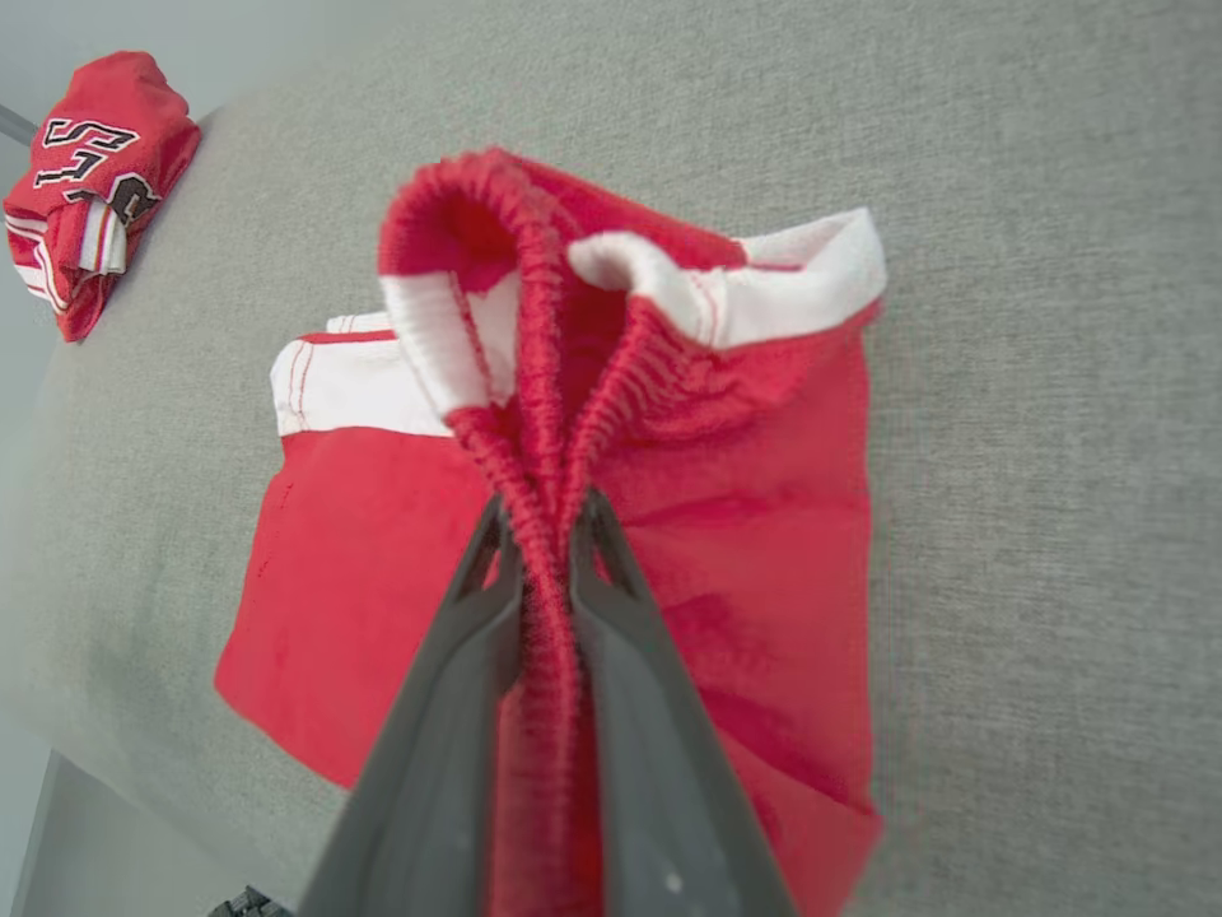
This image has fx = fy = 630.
Input: The garment at x=654, y=316 is fixed in place; which horizontal direction should the red cloth at x=117, y=138 be shifted to reach it?
Output: right
Input: In the image, should the garment at x=654, y=316 move up or down to reach the red cloth at x=117, y=138?
Output: up
Input: Moving the red cloth at x=117, y=138 so it sits at the garment at x=654, y=316: farther from the camera, or closer to the camera?
Output: closer
